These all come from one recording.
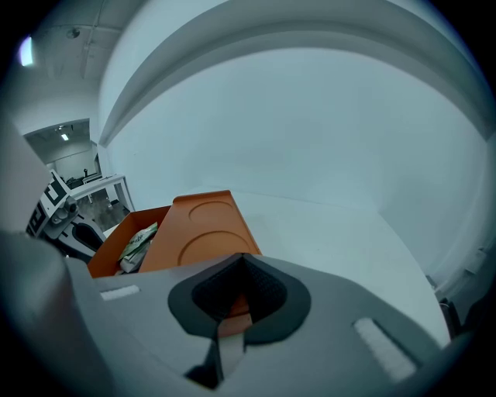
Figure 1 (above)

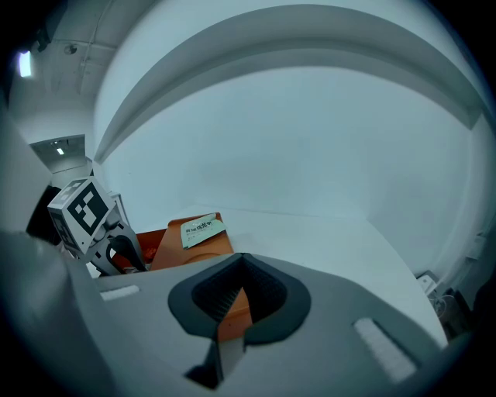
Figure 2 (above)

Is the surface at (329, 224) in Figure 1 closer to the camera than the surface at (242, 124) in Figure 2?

yes

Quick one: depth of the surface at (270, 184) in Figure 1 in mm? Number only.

444

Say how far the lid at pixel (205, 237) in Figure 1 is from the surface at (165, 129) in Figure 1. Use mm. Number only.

773

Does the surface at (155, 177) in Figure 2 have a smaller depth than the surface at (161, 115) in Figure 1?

no

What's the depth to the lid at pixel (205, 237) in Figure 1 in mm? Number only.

148

